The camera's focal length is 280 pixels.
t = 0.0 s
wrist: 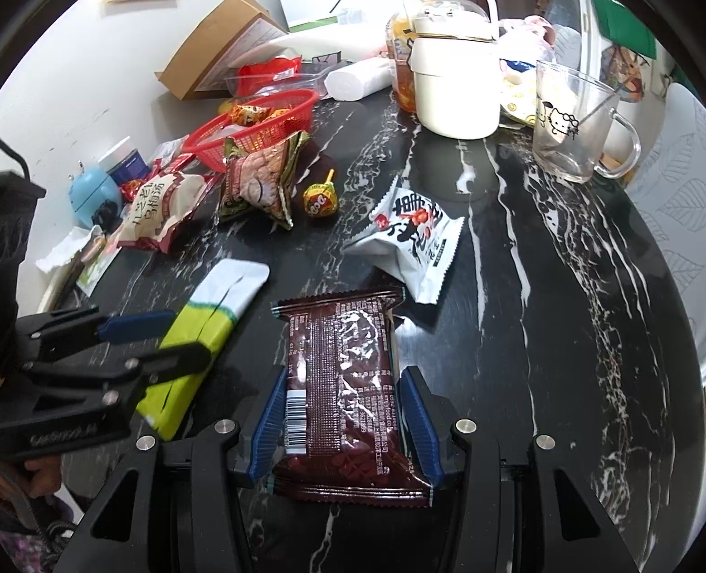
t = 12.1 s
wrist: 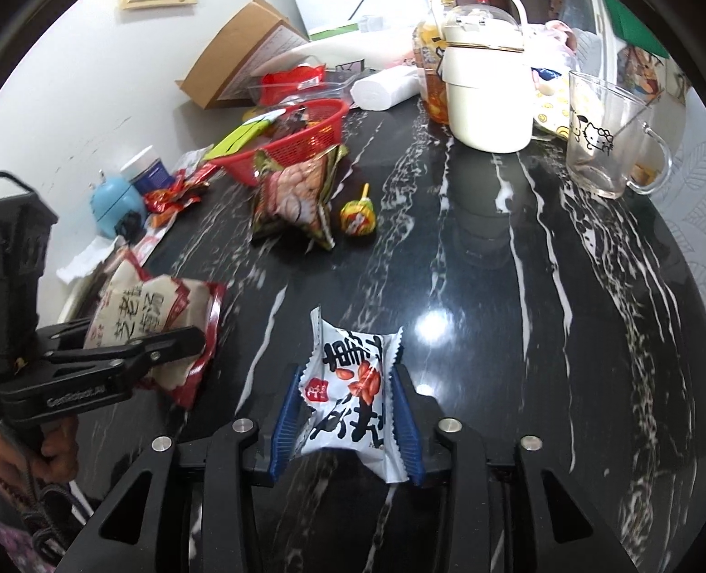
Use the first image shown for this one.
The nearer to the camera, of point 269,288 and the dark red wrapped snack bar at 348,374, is the dark red wrapped snack bar at 348,374.
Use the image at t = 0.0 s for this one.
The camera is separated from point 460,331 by 5 inches.
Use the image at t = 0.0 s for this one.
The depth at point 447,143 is 10 inches.
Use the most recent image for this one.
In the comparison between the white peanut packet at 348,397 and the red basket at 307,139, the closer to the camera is the white peanut packet.
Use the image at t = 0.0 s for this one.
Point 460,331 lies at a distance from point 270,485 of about 5 inches.
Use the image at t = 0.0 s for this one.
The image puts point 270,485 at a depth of 4 inches.
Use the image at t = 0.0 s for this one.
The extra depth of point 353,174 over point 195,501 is 8 inches.
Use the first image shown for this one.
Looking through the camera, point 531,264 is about 6 inches away.
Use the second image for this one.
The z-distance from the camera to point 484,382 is 5 inches.
